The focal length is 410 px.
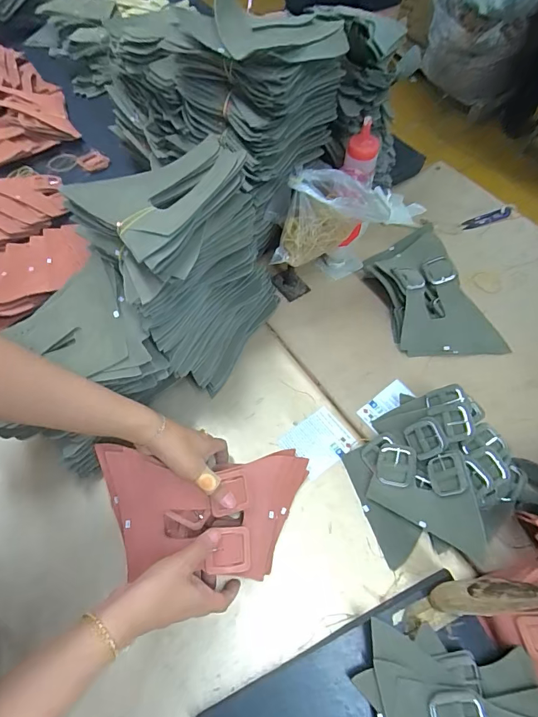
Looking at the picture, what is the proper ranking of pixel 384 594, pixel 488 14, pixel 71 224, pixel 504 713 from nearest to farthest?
pixel 504 713 < pixel 384 594 < pixel 71 224 < pixel 488 14

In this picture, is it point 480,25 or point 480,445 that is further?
point 480,25

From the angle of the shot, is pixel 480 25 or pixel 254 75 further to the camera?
pixel 480 25

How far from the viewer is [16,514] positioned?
0.519 meters

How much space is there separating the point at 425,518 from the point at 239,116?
1.742 ft

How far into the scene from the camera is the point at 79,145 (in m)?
0.798

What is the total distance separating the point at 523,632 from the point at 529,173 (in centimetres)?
214.6

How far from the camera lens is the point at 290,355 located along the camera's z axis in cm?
63.0

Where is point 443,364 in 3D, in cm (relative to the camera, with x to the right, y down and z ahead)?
(25.8, 0.9, 61.0)

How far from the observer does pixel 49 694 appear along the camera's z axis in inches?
11.90

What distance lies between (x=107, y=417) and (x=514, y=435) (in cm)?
51.5

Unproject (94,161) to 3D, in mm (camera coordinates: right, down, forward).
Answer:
(-330, -373, 778)

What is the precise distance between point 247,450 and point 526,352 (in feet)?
1.468

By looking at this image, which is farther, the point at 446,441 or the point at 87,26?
the point at 87,26

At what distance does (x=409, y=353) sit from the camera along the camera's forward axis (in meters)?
0.616

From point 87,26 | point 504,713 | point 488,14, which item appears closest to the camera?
point 504,713

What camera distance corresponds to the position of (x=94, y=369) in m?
0.444

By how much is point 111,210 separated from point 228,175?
0.135m

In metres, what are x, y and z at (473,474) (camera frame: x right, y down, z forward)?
(0.232, 0.132, 0.467)

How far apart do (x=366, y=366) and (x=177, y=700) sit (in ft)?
1.496

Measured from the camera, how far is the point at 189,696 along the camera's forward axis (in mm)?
426

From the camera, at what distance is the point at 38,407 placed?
35.2 cm

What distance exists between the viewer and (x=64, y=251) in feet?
2.120
